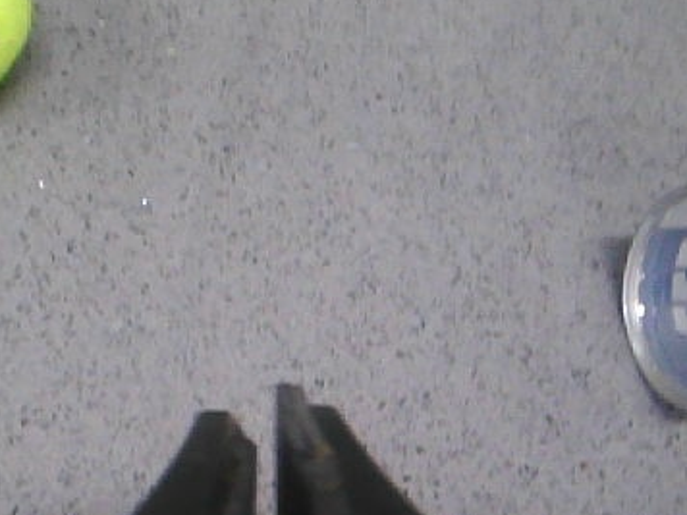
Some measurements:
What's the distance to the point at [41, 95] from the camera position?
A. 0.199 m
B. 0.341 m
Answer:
B
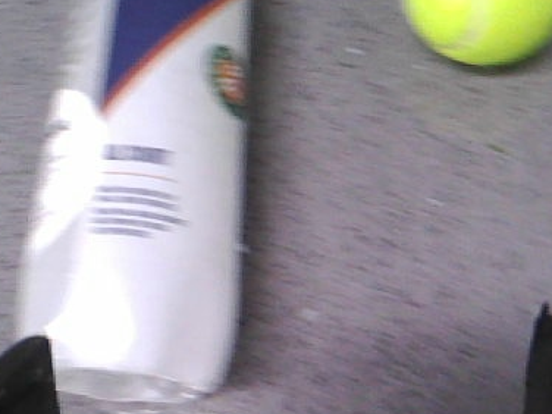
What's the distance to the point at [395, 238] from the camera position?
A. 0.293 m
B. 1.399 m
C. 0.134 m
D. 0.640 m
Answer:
A
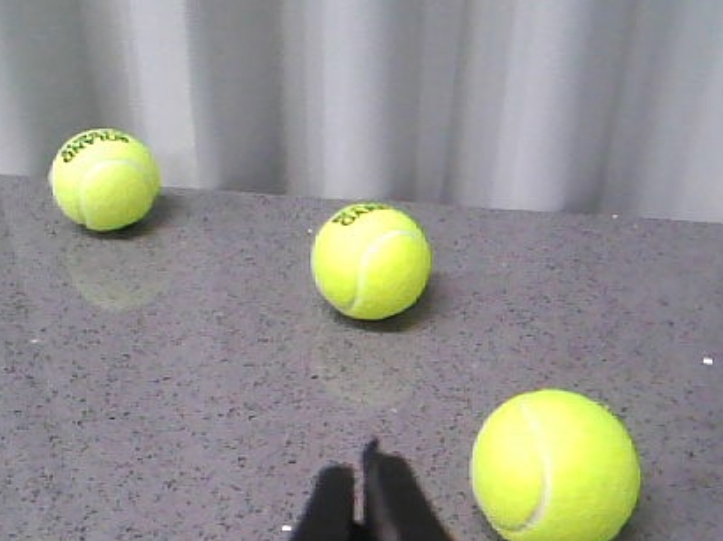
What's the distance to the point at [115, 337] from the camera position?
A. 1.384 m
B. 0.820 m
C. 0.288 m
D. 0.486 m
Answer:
D
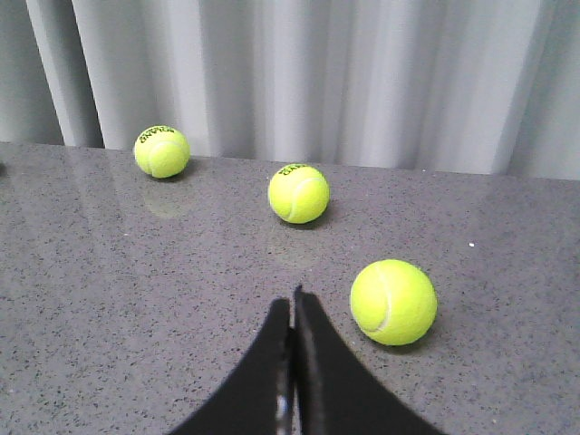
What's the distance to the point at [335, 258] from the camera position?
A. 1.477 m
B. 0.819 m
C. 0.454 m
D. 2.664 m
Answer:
C
